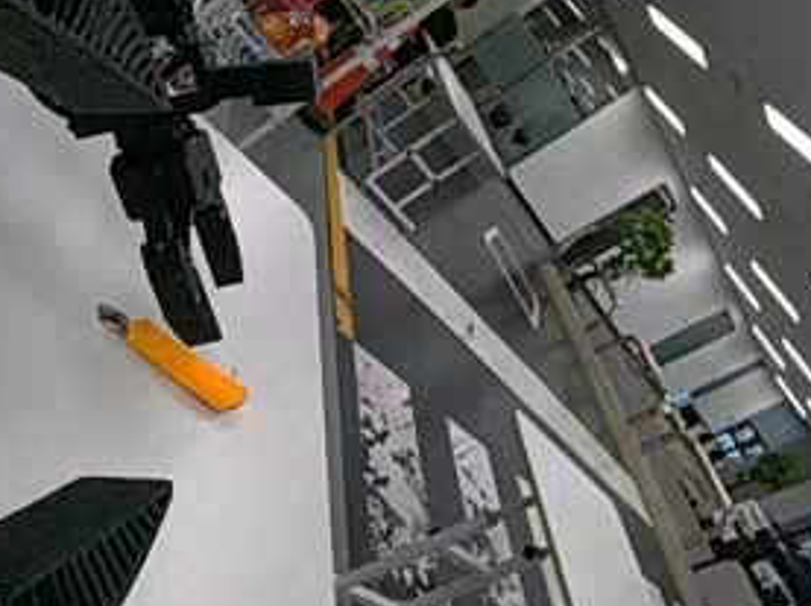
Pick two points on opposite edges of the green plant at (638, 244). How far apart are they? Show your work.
Real size ≈ 76.2 cm
Edge pixels: (638, 212), (638, 273)
Size in pixels = 273 - 212 = 61 px
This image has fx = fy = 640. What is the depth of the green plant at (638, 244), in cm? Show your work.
Distance = focal length × real size / size in pixels = 640 × 76.2 / 61 = 799.5 cm
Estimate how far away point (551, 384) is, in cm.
535.3
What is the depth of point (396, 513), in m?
2.215
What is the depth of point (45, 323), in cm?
46.7
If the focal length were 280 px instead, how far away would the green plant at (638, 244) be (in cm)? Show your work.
Distance = focal length × real size / size in pixels = 280 × 76.2 / 61 = 349.8 cm
